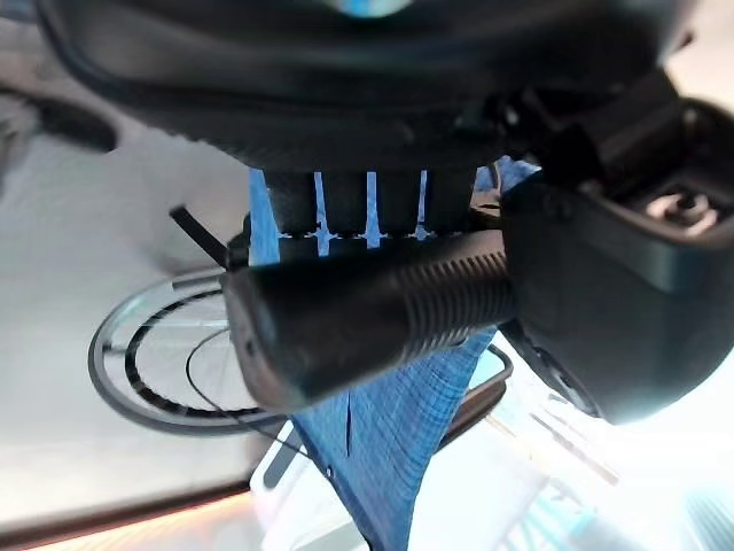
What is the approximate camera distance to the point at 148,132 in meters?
0.63

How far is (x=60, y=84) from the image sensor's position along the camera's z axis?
526mm

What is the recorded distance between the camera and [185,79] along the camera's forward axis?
0.05 meters

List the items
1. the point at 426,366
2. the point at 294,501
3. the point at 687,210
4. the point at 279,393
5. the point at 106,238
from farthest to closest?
the point at 294,501, the point at 106,238, the point at 426,366, the point at 279,393, the point at 687,210

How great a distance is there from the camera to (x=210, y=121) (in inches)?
2.08

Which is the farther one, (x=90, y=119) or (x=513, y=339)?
(x=90, y=119)

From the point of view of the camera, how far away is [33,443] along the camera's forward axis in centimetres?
75.2

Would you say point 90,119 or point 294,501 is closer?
point 90,119

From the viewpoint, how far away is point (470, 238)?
99 mm

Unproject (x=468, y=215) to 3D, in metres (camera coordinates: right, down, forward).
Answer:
(0.028, -0.023, 0.113)

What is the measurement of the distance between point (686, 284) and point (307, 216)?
9.8cm

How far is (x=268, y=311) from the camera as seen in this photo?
76 millimetres

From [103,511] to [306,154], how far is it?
4.375 feet

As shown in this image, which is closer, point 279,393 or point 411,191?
point 279,393

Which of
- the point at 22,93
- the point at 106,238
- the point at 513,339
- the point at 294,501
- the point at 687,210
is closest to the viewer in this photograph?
the point at 687,210

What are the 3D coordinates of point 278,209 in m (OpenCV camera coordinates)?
(-0.035, -0.026, 0.115)

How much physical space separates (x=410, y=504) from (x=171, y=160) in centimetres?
72.2

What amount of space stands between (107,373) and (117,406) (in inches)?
3.10

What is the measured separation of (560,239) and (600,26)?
1.28 inches

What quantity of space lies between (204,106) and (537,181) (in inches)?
2.28

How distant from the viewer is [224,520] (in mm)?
1183

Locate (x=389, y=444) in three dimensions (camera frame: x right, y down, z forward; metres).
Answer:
(0.005, 0.131, 0.290)

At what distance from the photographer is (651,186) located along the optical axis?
5.9 centimetres
